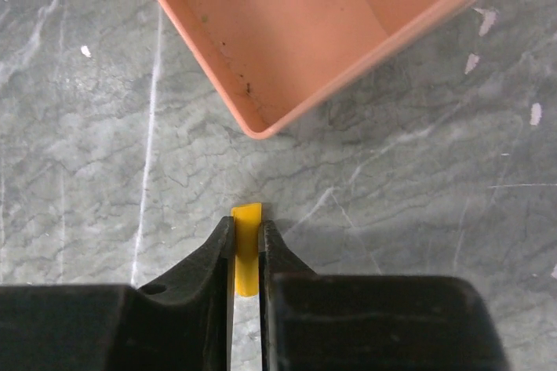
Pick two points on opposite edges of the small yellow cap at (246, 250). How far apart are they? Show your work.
Real size ≈ 4.2 cm
Edge pixels: (246, 204), (246, 296)
Apparent size = 296 - 204 = 92 px
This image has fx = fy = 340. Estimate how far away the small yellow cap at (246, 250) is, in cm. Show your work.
Depth = focal length · real size / apparent size = 340 · 4.2 / 92 = 15.5 cm
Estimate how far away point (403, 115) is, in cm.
13.7
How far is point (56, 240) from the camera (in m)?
0.171
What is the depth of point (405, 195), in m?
0.143
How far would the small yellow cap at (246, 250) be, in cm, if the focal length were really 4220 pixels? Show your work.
Depth = focal length · real size / apparent size = 4220 · 4.2 / 92 = 192.7 cm
